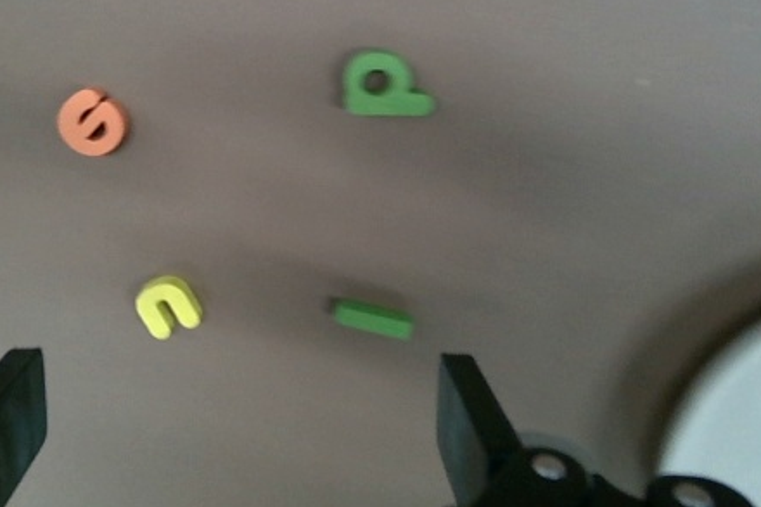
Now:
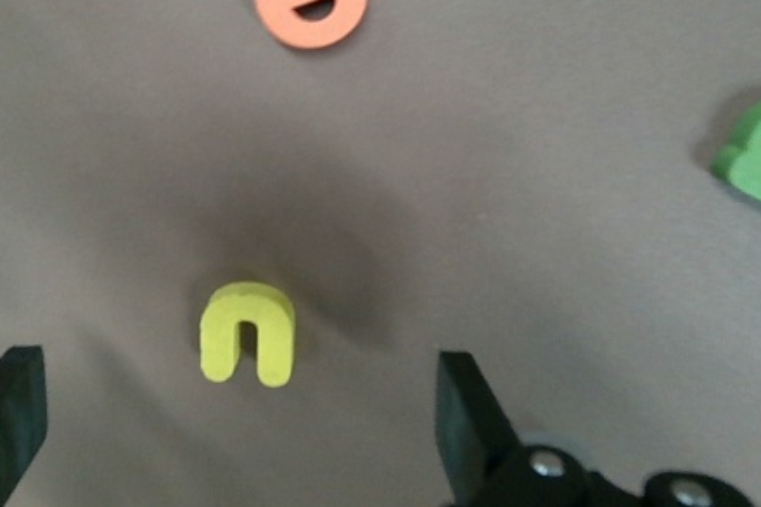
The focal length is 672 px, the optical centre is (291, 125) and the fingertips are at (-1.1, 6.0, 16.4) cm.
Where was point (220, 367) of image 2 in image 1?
[161, 330]
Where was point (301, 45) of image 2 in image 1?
[102, 154]
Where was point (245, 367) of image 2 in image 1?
[177, 323]
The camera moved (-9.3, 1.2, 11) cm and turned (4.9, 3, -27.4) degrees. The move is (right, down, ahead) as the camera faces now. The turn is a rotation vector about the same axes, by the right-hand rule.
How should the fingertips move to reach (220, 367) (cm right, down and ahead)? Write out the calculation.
Match in image 1: (161, 330)
Lens distortion: small
Corrected for the turn = (161, 330) rotated by (-4.9, -3, 27.4) degrees = (24, 300)
Parallax in x = 24 - 220 = -196 px
Pixels from centre = 24 - 291 = -267 px
Depth = (focal length * move right - pixels from centre * move ahead) / parallax = (672 * (-9.3) - (-267) * 11) / (-196) = (-6249.6 - (-2937)) / (-196) = -3312.6 / (-196) = 16.9 cm
Right of the camera = (x - centre x) * depth / focal length = (220 - 291) * 16.9 / 672 = -1.8 cm
Down from the camera = (y - centre y) * depth / focal length = (367 - 125) * 16.9 / 672 = 6.1 cm
Offset = (right, down, depth) - fingertips = (-1.8, 6.1, 16.9) - (-1.1, 6.0, 16.4) = (-0.7, 0.1, 0.5) cm
Between the fingers? maybe
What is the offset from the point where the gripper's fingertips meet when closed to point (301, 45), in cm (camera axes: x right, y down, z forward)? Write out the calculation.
Match in image 1: (102, 154)
Lens distortion: small
Corrected for the turn = (102, 154) rotated by (-4.9, -3, 27.4) degrees = (59, 110)
Parallax in x = 59 - 301 = -242 px
Pixels from centre = 59 - 291 = -232 px
Depth = (focal length * move right - pixels from centre * move ahead) / parallax = (672 * (-9.3) - (-232) * 11) / (-242) = (-6249.6 - (-2552)) / (-242) = -3697.6 / (-242) = 15.3 cm
Right of the camera = (x - centre x) * depth / focal length = (301 - 291) * 15.3 / 672 = 0.2 cm
Down from the camera = (y - centre y) * depth / focal length = (45 - 125) * 15.3 / 672 = -1.8 cm
Offset = (right, down, depth) - fingertips = (0.2, -1.8, 15.3) - (-1.1, 6.0, 16.4) = (1.3, -7.8, -1.1) cm
Between the fingers? no
